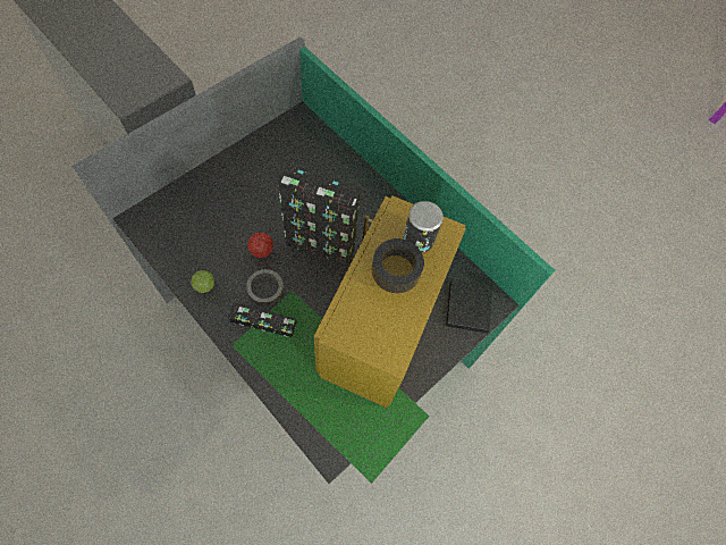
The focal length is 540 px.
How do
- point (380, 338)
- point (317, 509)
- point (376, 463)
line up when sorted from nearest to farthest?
point (380, 338), point (376, 463), point (317, 509)

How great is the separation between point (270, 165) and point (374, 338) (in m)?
0.769

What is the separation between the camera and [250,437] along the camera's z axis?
1928 millimetres

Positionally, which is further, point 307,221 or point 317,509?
point 317,509

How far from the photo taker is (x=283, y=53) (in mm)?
1567

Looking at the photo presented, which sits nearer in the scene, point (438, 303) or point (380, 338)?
point (380, 338)

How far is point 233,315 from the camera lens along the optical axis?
1.422 meters

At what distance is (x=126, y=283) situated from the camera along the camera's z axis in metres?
2.151

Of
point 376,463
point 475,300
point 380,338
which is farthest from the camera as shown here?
point 475,300

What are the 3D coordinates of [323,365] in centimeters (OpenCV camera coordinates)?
(-9.2, 21.8, 128.2)

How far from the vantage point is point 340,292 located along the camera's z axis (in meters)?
1.194

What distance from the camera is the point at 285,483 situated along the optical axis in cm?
187.1

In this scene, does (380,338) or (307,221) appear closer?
(380,338)

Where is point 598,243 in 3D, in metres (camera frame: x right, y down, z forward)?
(1.024, -0.126, 2.368)

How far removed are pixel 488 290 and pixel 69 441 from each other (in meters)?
1.512

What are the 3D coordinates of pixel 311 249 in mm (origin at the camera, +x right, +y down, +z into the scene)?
(-145, -65, 1527)

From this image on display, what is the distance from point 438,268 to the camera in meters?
1.235

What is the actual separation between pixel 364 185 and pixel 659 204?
157.2 cm

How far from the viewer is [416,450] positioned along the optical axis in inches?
76.59

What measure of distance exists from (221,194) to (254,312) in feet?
1.348

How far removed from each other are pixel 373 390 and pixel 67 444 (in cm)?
124.6

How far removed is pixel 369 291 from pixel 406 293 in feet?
0.272

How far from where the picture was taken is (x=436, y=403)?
2022 millimetres
